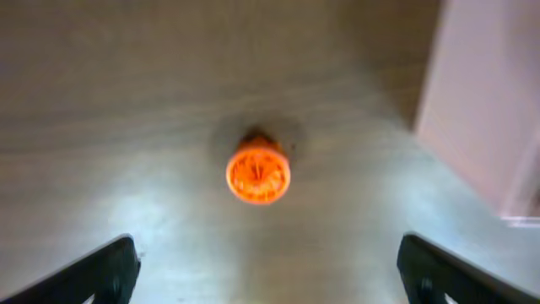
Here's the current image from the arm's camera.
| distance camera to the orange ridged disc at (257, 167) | 21.6 cm |
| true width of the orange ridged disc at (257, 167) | 5.1 cm |
